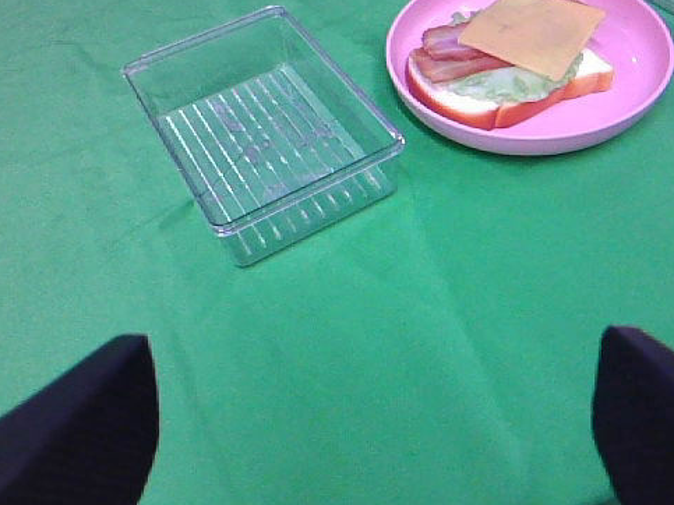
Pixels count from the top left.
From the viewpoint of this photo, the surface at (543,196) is 450 millimetres away.
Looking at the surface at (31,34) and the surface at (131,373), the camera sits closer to the surface at (131,373).
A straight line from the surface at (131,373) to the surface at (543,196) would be 382 millimetres long.
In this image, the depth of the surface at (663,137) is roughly 469 millimetres.
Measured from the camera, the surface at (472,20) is 524 millimetres away.
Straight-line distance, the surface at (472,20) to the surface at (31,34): 396 millimetres.
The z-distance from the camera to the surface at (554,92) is 480 millimetres.
